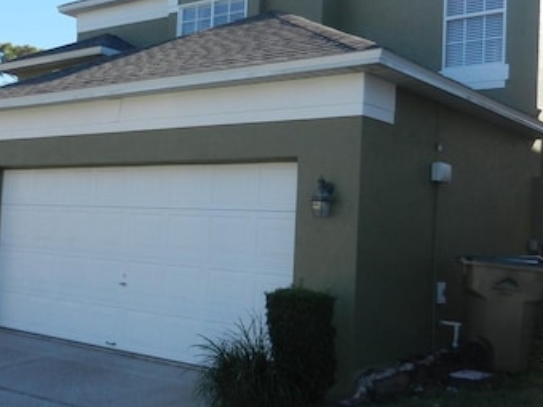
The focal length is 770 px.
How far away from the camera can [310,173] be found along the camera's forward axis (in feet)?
25.4

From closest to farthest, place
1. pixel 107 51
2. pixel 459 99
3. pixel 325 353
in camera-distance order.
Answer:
pixel 325 353 < pixel 459 99 < pixel 107 51

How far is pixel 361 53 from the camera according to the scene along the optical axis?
7.28m

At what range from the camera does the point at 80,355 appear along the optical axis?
9.11 m

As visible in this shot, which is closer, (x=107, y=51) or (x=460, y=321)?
(x=460, y=321)

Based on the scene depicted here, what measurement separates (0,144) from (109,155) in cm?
231

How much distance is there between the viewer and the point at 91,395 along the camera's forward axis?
738cm

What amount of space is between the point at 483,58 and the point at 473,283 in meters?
4.38

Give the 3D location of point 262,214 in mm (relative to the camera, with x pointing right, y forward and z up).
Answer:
(-98, 8191, -117)

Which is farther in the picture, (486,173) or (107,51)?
(107,51)

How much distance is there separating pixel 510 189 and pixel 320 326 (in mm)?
5039

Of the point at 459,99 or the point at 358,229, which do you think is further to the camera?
the point at 459,99

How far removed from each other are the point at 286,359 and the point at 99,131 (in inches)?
169

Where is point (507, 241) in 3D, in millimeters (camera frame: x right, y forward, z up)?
(3168, 10886, -515)

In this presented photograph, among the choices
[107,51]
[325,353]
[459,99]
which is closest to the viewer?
[325,353]

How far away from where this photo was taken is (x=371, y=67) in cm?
731

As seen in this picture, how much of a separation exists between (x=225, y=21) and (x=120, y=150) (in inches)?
198

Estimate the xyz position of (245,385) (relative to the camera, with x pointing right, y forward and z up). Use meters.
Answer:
(-0.22, 6.31, -1.47)

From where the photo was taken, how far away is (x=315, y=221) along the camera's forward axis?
764 cm

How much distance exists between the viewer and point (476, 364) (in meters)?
8.65

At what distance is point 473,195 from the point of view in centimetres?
986

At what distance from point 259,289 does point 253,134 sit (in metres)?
1.62

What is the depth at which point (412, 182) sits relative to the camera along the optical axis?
330 inches
